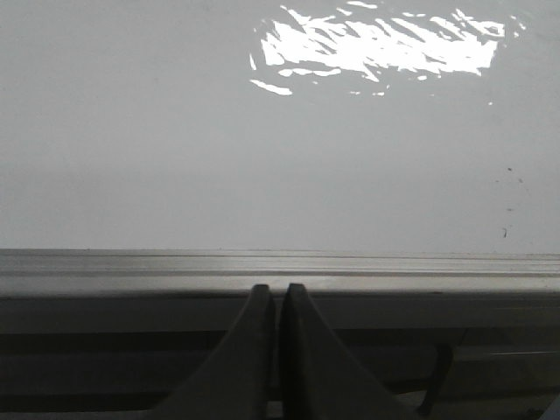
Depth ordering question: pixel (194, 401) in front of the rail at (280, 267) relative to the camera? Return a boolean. True
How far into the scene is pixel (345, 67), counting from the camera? About 203 mm.
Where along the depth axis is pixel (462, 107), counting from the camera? About 208 mm.
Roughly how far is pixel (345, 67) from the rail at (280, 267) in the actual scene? About 97 mm.
